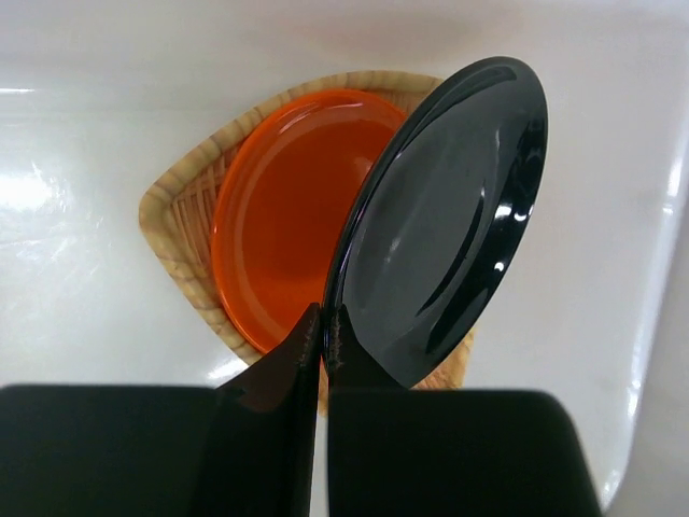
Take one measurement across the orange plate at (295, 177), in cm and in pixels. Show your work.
True size ≈ 12.9 cm
Edges: (233, 323), (341, 89)
Apparent size = √((341 - 233)² + (323 - 89)²) = 258 px
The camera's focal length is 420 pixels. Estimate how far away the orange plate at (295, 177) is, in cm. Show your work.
Depth = focal length × true size / apparent size = 420 × 12.9 / 258 = 21.0 cm
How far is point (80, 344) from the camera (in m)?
0.206
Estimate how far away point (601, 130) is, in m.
0.391
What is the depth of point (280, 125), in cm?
20.2
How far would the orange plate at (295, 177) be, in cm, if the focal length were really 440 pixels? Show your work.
Depth = focal length × true size / apparent size = 440 × 12.9 / 258 = 22.0 cm
